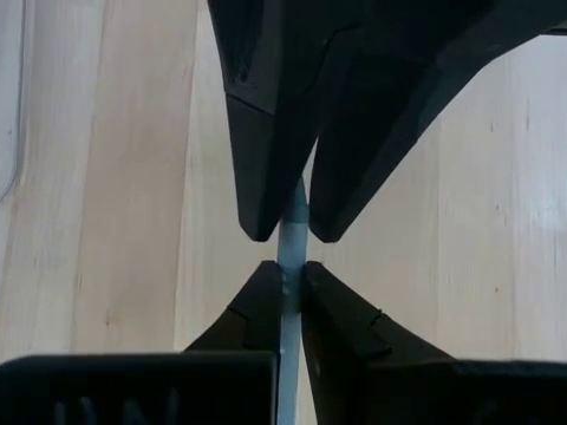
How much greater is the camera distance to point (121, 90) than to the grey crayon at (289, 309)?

3.8 inches

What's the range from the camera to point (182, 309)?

7.3 inches

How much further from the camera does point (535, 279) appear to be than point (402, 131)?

5.2 inches

